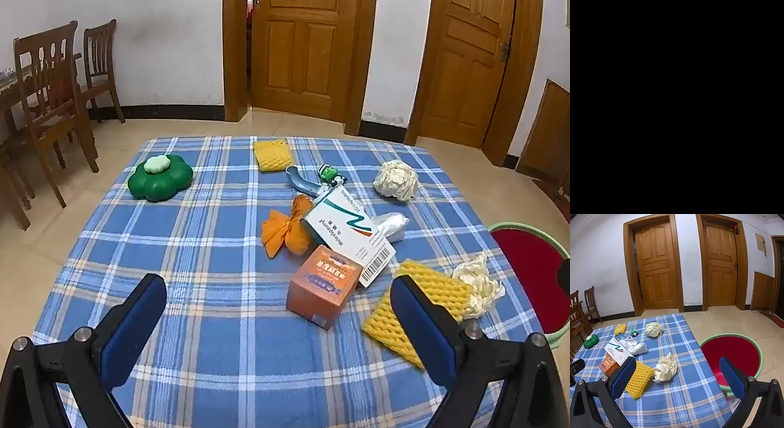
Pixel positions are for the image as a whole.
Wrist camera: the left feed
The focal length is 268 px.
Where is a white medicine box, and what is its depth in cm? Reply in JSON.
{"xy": [349, 231], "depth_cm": 23.3}
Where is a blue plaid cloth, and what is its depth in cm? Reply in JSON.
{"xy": [205, 251], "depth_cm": 27.2}
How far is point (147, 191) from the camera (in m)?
0.321
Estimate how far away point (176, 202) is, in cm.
33.1
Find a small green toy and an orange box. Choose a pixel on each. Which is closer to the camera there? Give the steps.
Small green toy: pixel (329, 175), depth: about 37.1 cm
Orange box: pixel (323, 293), depth: about 18.9 cm
Depths: 18.9 < 37.1
Closer to the camera: orange box
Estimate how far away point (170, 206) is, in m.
0.324
